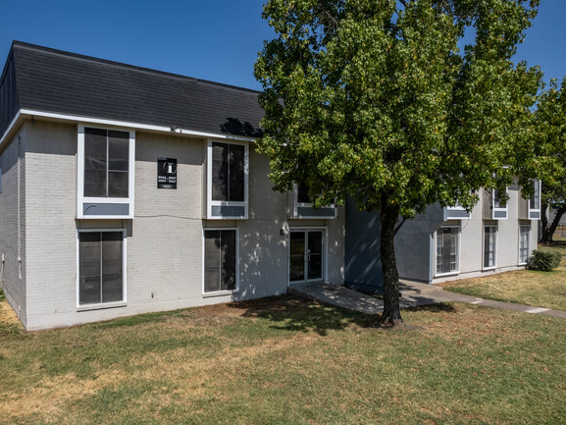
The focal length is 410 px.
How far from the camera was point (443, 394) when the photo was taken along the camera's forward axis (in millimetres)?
7064

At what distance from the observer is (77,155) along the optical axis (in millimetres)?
10967

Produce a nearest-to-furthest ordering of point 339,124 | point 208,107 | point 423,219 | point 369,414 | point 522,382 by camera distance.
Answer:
point 369,414 → point 522,382 → point 339,124 → point 208,107 → point 423,219

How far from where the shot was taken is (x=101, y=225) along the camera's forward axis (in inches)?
451

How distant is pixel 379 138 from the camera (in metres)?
9.09

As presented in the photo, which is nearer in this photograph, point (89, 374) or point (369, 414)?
point (369, 414)

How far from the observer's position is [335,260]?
54.6ft

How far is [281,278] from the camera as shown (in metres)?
15.1

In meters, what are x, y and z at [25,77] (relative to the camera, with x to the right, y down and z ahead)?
(-6.81, -3.57, 10.81)

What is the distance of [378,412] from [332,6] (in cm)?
1026

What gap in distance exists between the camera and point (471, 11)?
35.9 feet

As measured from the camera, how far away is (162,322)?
36.8 ft

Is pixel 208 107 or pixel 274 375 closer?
pixel 274 375

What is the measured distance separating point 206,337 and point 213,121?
6841 millimetres

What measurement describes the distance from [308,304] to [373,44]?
27.0ft

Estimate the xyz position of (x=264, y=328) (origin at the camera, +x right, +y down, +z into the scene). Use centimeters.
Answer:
(-49, 305, 1089)

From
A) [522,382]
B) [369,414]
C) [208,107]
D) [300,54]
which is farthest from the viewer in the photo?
[208,107]

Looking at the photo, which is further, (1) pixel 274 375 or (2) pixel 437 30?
(2) pixel 437 30

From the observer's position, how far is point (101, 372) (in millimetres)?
7837

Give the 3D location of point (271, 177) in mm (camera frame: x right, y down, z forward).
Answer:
(-311, -924, 10817)

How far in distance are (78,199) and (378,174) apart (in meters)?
7.69

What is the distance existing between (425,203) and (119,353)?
785 cm

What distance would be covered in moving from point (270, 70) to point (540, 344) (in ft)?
31.9
